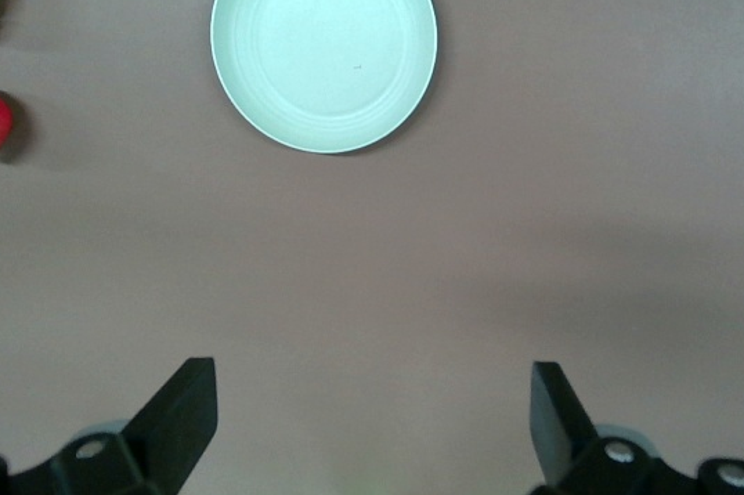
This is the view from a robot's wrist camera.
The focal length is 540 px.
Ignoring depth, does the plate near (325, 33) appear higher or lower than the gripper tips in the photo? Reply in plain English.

The plate near (325, 33) is higher in the photo.

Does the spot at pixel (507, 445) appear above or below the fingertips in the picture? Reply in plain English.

The spot at pixel (507, 445) appears below the fingertips in the picture.

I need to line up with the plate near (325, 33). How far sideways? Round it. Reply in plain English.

8 centimetres left, more or less.

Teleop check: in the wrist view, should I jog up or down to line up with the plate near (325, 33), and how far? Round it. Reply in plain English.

16 centimetres up in the wrist view.

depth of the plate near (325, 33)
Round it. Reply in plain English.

55 centimetres, roughly.

